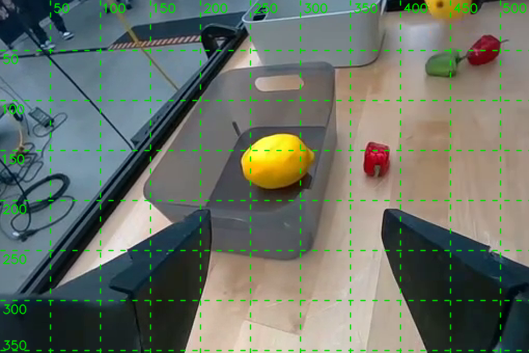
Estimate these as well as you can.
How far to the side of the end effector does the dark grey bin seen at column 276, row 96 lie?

left: 0.2 cm

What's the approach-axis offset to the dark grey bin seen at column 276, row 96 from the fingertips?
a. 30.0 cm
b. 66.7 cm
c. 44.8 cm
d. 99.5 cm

a

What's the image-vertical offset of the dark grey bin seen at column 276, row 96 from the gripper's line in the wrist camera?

up: 0.5 cm

